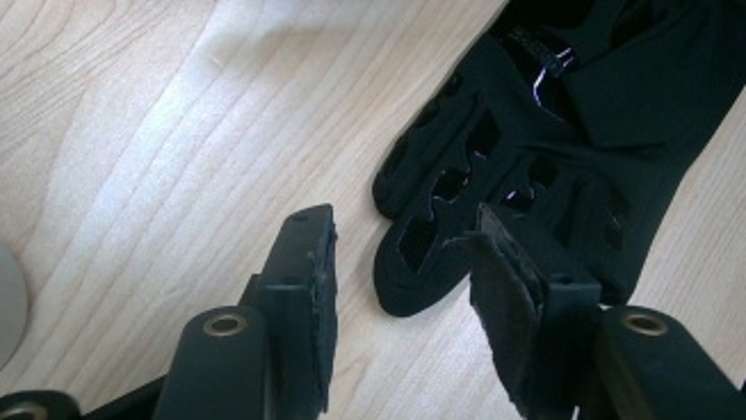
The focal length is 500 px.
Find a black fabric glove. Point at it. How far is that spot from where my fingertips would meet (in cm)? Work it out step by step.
Where the fingertips would meet: pixel (393, 234), depth ≈ 10.8 cm
Black fabric glove: pixel (564, 126), depth ≈ 18.7 cm
Forward = object depth - fingertip depth = 18.7 - 10.8 = 7.9 cm
Right of the fingertips ≈ 6.8 cm
Down from the fingertips ≈ -4.4 cm
Straight-line distance = sqrt(forward^2 + right^2 + down^2) = sqrt(7.9^2 + 6.8^2 + (-4.4)^2) = 11.3 cm
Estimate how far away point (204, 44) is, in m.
0.183
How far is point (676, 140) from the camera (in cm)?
19.5
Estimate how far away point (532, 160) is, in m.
0.179
